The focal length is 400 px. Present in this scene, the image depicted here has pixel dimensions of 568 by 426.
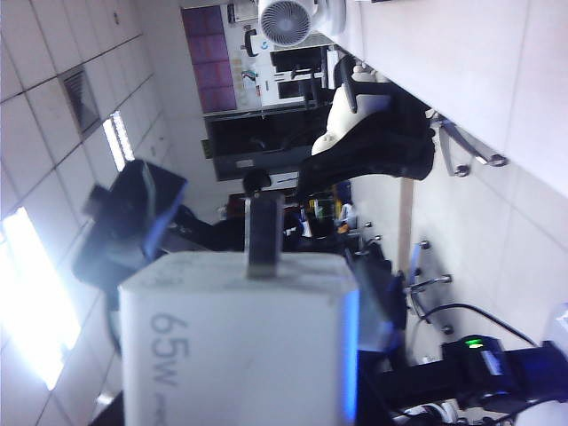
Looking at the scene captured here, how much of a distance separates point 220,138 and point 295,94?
145.5cm

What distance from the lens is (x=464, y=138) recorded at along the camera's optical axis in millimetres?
2082

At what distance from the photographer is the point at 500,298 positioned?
7.242 feet

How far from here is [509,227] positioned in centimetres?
201.4

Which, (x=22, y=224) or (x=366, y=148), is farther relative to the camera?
(x=22, y=224)

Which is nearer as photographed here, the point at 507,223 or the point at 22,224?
the point at 507,223

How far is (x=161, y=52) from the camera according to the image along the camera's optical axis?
6109 millimetres

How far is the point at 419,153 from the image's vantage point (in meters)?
1.966

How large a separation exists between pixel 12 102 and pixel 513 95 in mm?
3345

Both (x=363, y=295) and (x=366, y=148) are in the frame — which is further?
(x=366, y=148)

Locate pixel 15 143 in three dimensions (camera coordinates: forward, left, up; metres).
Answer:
(2.883, 1.949, 0.487)

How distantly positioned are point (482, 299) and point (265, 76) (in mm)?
4926

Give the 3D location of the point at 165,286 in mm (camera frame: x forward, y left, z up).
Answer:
(77, 24, -14)

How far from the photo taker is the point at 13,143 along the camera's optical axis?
286.1 cm

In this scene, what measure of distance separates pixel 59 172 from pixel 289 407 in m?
3.889

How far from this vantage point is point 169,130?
6.530 m

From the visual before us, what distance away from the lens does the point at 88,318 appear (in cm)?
367.9
